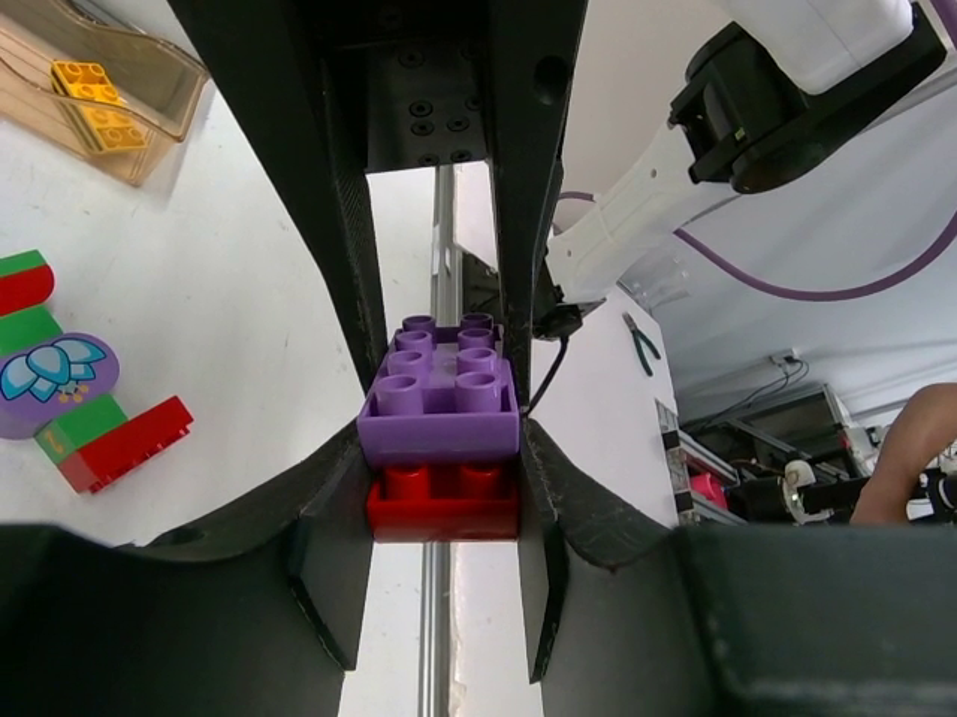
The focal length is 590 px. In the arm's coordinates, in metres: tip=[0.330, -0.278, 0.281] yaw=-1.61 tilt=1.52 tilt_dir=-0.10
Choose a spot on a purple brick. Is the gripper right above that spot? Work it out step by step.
Purple brick: pixel (440, 404)
Going straight down, the gripper lands at: (446, 430)
Offset right in the image ≈ -0.013 m
Offset up in the image ≈ -0.003 m
Image right, in the arm's axes = (cos(yaw), sin(yaw)) = (cos(-1.61), sin(-1.61)) = (-0.039, -0.999)
Image up, in the arm's axes = (-sin(yaw), cos(yaw)) = (0.999, -0.039)
Move = offset right × image right + offset up × image up = -0.013 × (-0.039, -0.999) + (-0.003) × (0.999, -0.039) = (-0.002, 0.013) m
Goal = tip + move = (0.330, -0.278) + (-0.002, 0.013) = (0.328, -0.265) m
Distance to move = √((-0.002)² + 0.013²) = 0.013 m
Lined up (within 0.02 m)? 0.013 < 0.02, so yes
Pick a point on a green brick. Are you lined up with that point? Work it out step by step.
Green brick: pixel (100, 414)
Going straight down, the gripper lands at: (446, 430)
Offset right in the image ≈ -0.030 m
Offset up in the image ≈ 0.086 m
Image right, in the arm's axes = (cos(yaw), sin(yaw)) = (cos(-1.61), sin(-1.61)) = (-0.039, -0.999)
Image up, in the arm's axes = (-sin(yaw), cos(yaw)) = (0.999, -0.039)
Move = offset right × image right + offset up × image up = -0.030 × (-0.039, -0.999) + 0.086 × (0.999, -0.039) = (0.087, 0.027) m
Goal = tip + move = (0.330, -0.278) + (0.087, 0.027) = (0.417, -0.251) m
Distance to move = √(0.087² + 0.027²) = 0.091 m
Lined up (within 0.02 m)? 0.091 ≥ 0.02, so no
